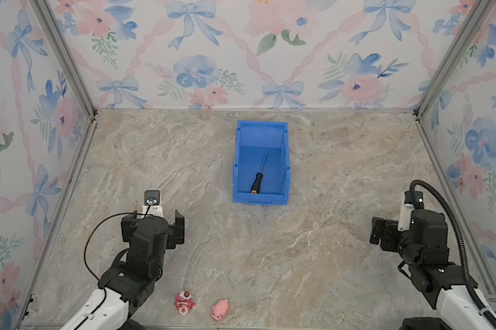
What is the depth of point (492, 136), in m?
0.922
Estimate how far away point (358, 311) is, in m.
0.818
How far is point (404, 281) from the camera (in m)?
0.860
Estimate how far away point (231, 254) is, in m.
0.906
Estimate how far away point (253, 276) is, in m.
0.870
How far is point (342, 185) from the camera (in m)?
1.038
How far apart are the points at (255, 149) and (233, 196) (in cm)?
22.2
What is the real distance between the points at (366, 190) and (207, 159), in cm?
49.0
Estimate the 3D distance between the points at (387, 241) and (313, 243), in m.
0.202
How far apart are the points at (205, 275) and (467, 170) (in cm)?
82.3
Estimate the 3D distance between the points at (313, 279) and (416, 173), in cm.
48.2
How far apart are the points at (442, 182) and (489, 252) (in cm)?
22.2
